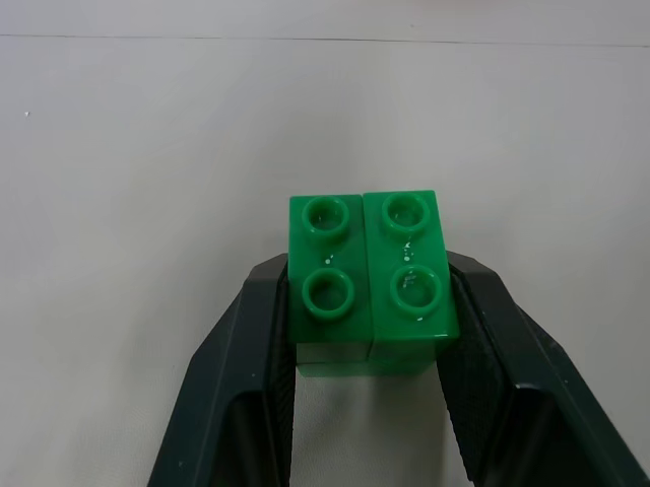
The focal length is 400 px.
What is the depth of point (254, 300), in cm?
7.2
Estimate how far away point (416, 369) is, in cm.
9.1
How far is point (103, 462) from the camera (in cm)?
9.1
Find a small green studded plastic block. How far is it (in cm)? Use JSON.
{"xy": [330, 322], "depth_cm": 7.5}
